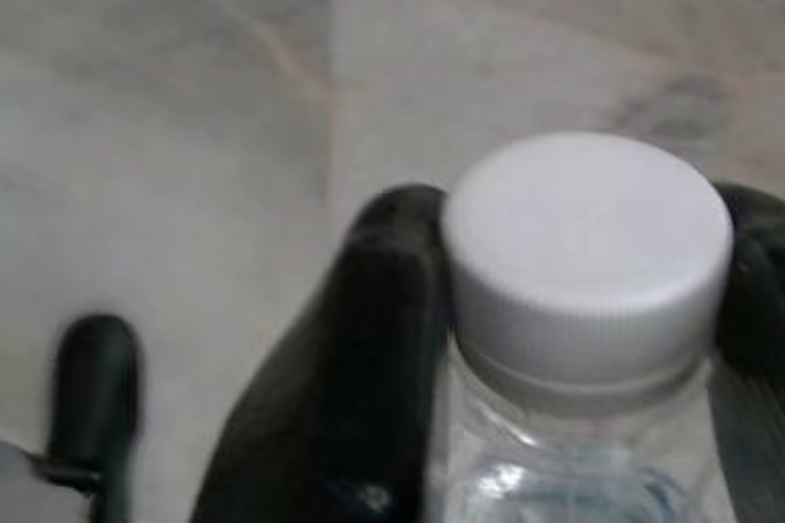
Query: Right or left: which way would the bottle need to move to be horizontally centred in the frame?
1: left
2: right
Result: 1
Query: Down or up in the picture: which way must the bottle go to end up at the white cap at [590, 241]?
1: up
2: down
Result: 1
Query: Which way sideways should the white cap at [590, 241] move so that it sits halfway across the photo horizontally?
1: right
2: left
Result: 2
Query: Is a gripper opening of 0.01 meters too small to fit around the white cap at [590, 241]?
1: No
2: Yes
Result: 2
